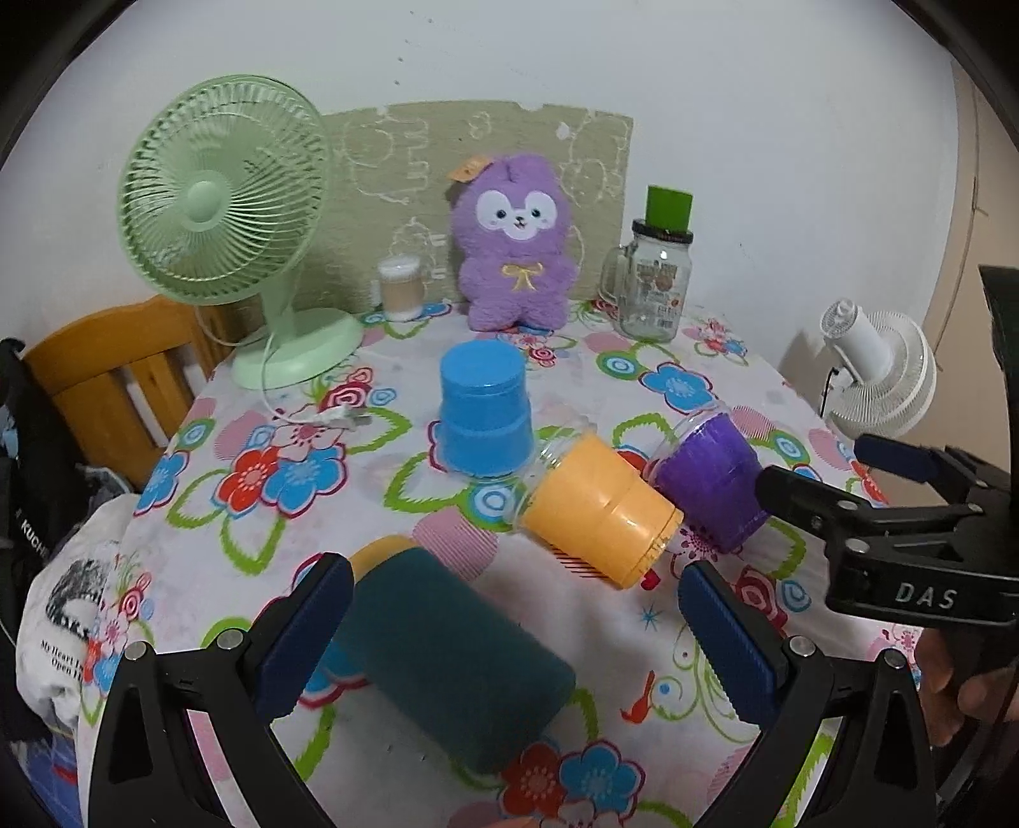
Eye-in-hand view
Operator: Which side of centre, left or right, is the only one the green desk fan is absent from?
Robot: Right
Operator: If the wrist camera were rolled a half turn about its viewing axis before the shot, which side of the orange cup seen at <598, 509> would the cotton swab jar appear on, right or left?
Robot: Right
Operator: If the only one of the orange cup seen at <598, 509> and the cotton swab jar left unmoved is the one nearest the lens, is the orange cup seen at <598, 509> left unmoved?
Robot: Yes
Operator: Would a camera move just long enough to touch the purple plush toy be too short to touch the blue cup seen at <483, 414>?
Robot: No
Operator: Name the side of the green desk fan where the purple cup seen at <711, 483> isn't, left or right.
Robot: Left
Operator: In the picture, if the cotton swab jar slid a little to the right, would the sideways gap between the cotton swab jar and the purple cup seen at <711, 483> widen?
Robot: No
